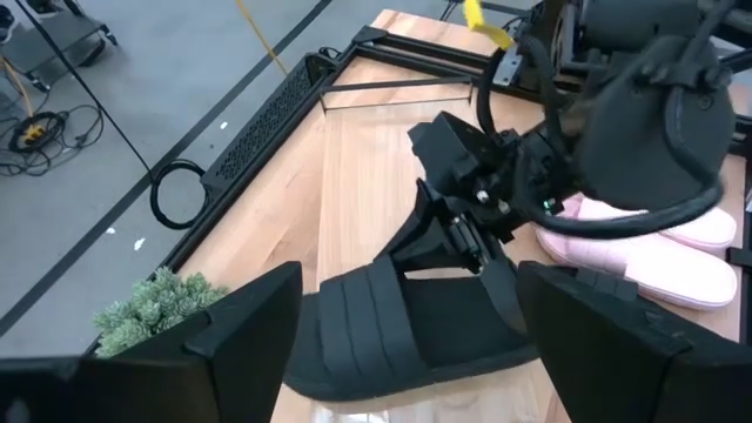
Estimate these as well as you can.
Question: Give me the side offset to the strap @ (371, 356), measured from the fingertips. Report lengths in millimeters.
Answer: left: 16

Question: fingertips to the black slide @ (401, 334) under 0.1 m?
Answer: Nope

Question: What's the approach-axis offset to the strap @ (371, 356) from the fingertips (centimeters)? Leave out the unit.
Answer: 14.2

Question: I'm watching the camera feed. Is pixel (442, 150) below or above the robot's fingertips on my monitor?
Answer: Above

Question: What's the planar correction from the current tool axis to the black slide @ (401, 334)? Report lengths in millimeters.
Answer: right: 6; down: 129

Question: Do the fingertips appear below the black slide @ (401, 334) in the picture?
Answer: Nope

